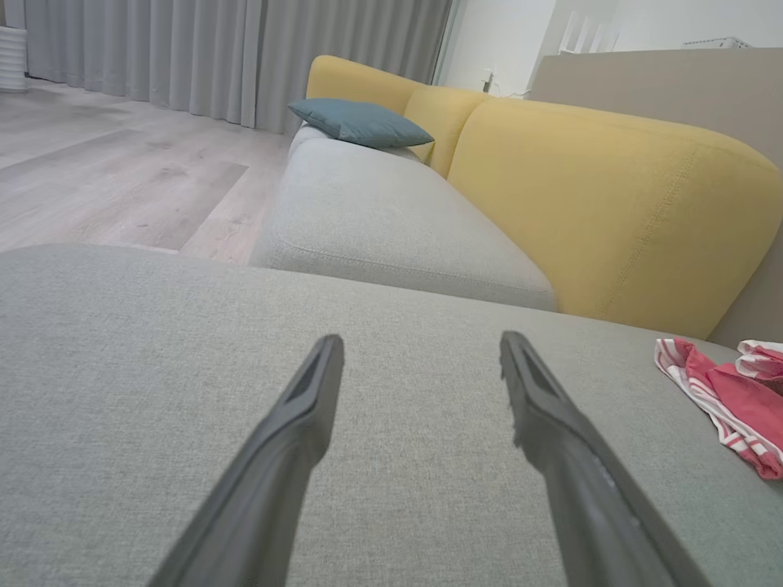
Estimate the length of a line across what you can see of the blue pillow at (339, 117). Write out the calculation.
Physical span ~ 65.7 cm
Edges: (288, 105), (433, 140)
Span in the image = sqrt((433 - 288)**2 + (140 - 105)**2) = 149 px
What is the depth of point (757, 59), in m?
0.808
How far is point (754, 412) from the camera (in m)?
0.370
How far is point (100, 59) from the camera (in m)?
2.903
